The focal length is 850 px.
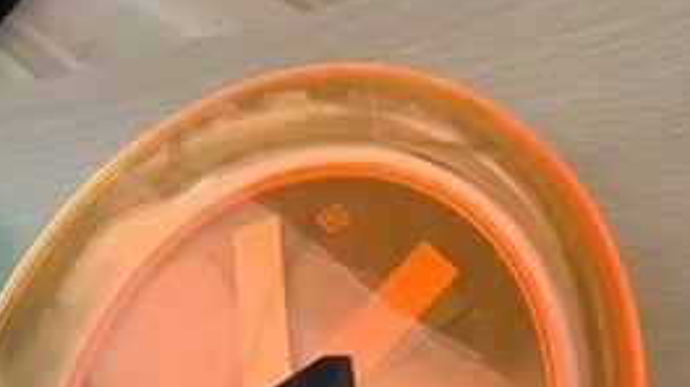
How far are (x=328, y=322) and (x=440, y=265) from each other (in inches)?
1.13

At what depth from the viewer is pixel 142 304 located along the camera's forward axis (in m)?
0.215

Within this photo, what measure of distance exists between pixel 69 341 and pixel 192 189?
4.7cm

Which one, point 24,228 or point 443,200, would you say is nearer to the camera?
point 443,200

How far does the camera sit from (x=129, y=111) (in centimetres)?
25.0

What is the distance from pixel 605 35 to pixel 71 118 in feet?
0.508

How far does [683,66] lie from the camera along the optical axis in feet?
0.565

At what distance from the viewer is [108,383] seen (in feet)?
0.692

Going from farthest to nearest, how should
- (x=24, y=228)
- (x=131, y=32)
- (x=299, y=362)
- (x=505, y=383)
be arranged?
(x=131, y=32) > (x=24, y=228) > (x=299, y=362) > (x=505, y=383)

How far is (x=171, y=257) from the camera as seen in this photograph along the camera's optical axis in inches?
8.51

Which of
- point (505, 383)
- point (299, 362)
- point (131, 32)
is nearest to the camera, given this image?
point (505, 383)

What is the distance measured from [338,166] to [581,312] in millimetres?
69

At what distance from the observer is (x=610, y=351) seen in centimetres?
15.2

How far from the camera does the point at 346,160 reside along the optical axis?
19.8 cm

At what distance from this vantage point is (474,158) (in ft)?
0.594

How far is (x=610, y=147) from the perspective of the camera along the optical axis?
0.173 m

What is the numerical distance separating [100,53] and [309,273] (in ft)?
1.222

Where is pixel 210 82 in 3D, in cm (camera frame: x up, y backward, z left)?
(3.0, -24.0, 3.5)

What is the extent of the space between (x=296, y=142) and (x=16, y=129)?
4.13 inches

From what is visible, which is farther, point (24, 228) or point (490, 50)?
point (24, 228)

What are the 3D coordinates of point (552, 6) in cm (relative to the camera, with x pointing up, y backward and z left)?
(4.4, -19.8, -5.0)

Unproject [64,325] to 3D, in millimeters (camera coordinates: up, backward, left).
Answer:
(-32, -217, 67)
